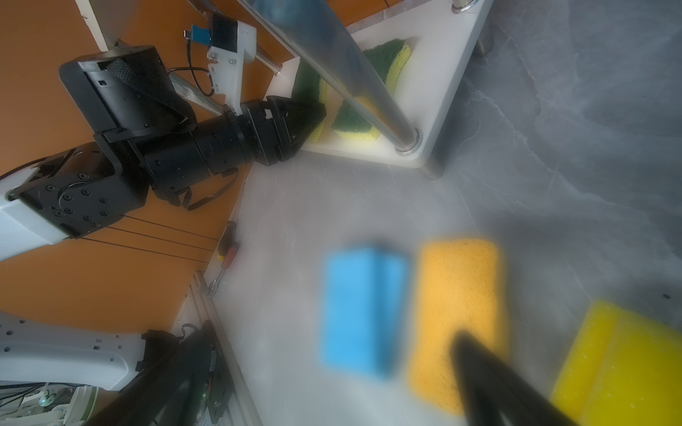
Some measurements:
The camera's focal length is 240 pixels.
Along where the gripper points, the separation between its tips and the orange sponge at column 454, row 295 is 3 inches.
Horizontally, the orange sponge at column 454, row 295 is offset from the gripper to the right.
